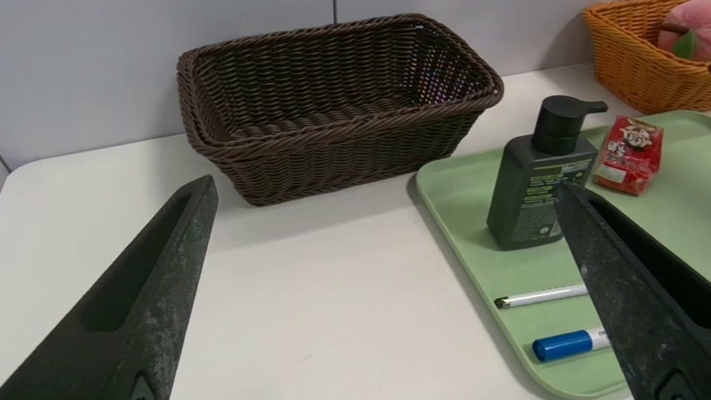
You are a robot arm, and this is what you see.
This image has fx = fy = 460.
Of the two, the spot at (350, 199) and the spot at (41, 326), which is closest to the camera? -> The spot at (41, 326).
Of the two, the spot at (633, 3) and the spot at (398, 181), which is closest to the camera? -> The spot at (398, 181).
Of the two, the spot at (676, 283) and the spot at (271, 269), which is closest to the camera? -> The spot at (676, 283).
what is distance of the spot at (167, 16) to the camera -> 46.7 cm.
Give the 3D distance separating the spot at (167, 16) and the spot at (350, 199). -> 26.7 cm.
